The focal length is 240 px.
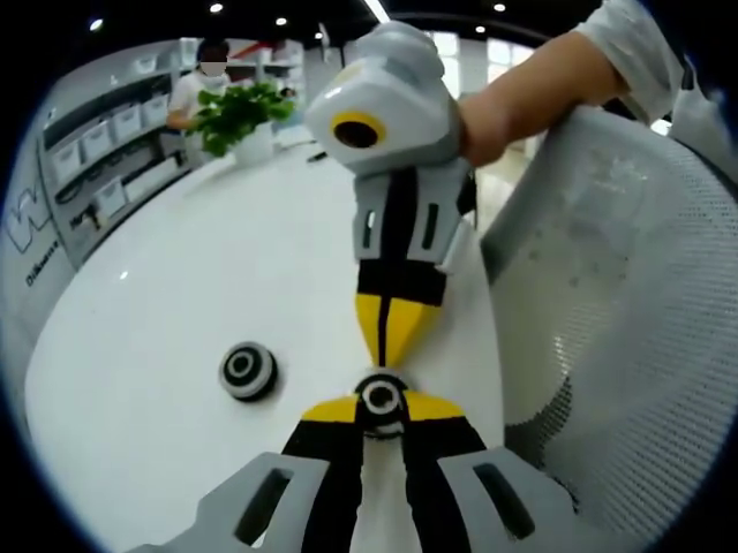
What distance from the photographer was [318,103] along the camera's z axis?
0.095 metres

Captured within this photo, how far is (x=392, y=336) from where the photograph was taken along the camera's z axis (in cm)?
13.4

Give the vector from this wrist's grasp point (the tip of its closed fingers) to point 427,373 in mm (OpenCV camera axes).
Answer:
(29, 1, 35)

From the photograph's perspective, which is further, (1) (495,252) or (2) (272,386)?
(1) (495,252)

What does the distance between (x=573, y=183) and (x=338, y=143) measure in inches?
7.74

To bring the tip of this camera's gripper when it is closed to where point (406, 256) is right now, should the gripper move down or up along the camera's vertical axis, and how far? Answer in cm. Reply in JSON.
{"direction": "up", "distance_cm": 7.4}

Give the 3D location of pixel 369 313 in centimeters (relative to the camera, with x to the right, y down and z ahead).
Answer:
(-0.4, 1.9, 14.6)

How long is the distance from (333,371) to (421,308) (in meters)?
0.075

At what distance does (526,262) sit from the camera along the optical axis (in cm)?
21.0

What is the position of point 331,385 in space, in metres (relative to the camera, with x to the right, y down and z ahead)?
(-0.029, 0.066, 0.147)

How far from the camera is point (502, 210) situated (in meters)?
0.242

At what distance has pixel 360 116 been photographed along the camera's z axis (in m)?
0.095

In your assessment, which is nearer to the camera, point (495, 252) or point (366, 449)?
point (366, 449)

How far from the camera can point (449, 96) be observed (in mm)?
102

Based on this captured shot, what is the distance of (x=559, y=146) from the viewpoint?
15.7 cm

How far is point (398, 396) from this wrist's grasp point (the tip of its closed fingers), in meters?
0.009

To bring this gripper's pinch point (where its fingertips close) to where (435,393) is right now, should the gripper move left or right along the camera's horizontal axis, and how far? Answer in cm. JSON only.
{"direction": "right", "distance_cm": 3.3}

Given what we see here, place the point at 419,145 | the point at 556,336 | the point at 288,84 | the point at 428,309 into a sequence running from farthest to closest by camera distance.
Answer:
the point at 288,84
the point at 556,336
the point at 428,309
the point at 419,145

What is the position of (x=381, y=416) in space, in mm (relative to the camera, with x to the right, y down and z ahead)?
(2, 69, 113)

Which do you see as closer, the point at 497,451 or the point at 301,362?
the point at 497,451

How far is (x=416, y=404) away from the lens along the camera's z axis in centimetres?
9.2

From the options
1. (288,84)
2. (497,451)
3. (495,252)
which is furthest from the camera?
(288,84)

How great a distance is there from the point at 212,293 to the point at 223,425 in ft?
0.483

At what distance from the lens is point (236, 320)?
19.0cm

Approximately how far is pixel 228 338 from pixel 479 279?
227 mm

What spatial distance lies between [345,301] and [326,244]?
0.292 feet

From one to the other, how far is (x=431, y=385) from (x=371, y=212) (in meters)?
0.119
